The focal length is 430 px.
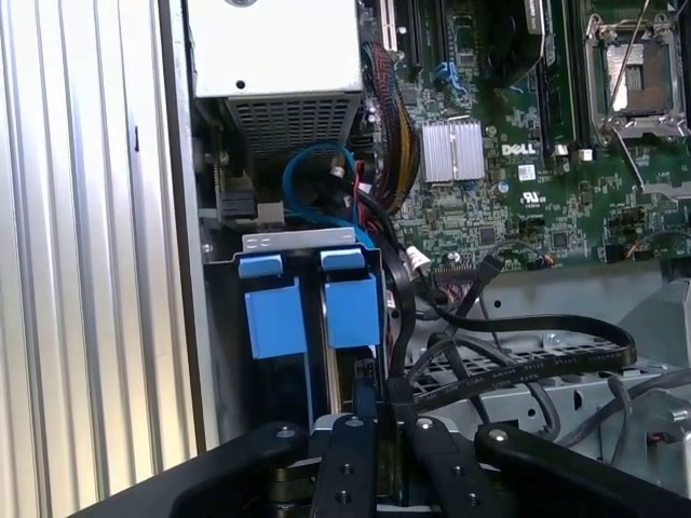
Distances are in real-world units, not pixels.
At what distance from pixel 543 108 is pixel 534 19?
0.085 m

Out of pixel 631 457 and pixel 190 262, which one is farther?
pixel 631 457

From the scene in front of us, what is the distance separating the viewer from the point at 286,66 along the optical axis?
0.157m

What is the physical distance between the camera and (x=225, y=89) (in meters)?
0.155

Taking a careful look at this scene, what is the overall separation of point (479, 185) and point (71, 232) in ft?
0.980

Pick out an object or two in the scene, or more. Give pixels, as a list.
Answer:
- flat black disk wire [518,368]

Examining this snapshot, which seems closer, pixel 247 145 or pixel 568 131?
pixel 247 145

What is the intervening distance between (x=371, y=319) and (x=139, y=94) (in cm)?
26.2

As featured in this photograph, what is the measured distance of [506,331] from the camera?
327mm

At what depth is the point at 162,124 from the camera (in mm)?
314

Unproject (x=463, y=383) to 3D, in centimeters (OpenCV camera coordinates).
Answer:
(5.0, 5.1, 18.0)

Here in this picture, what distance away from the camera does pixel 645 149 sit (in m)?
0.331

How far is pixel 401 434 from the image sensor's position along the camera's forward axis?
4.72 inches

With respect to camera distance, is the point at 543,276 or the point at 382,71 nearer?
the point at 382,71

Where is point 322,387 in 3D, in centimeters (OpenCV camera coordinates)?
(-1.0, 5.3, 18.1)

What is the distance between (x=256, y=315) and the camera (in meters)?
0.164

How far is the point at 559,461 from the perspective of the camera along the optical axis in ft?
0.300

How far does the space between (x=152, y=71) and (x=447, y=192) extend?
0.236 m
